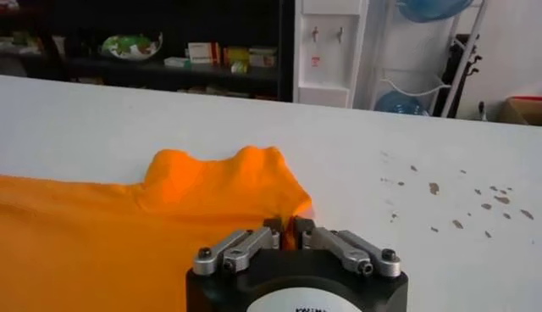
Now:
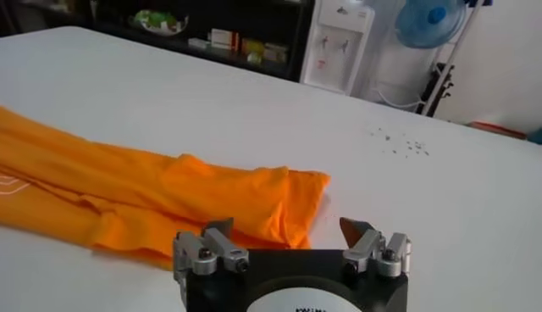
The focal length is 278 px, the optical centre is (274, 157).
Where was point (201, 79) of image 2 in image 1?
[103, 123]
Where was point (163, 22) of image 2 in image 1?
[133, 46]
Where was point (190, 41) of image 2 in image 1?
[166, 61]
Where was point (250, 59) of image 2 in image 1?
[234, 70]
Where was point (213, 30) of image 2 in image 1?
[190, 45]
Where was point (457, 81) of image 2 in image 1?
[485, 53]
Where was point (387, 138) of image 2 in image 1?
[433, 191]
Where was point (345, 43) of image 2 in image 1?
[340, 31]
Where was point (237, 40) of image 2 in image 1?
[218, 51]
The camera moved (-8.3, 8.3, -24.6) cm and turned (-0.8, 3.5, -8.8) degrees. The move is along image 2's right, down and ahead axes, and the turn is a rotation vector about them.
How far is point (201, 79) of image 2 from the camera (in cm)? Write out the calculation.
Match in image 1: (103, 123)
Lens distortion: small
With the camera's turn undone = (103, 123) rotated by (0.8, -3.5, 8.8) degrees = (86, 89)
Disparity in x = 86 - 201 = -115 px
Pixels from centre = 86 - 274 = -188 px
Depth = (focal length × move right - pixels from centre × move ahead) / disparity = (278 × (-8.3) - (-188) × (-24.6)) / (-115) = (-2307.4 - 4624.8) / (-115) = -6932.2 / (-115) = 60.3 cm
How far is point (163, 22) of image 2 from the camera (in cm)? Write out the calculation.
Match in image 1: (133, 46)
Lens distortion: small
With the camera's turn undone = (133, 46) rotated by (0.8, -3.5, 8.8) degrees = (130, 15)
Disparity in x = 130 - 163 = -33 px
Pixels from centre = 130 - 274 = -144 px
Depth = (focal length × move right - pixels from centre × move ahead) / disparity = (278 × (-8.3) - (-144) × (-24.6)) / (-33) = (-2307.4 - 3542.4) / (-33) = -5849.8 / (-33) = 177.3 cm
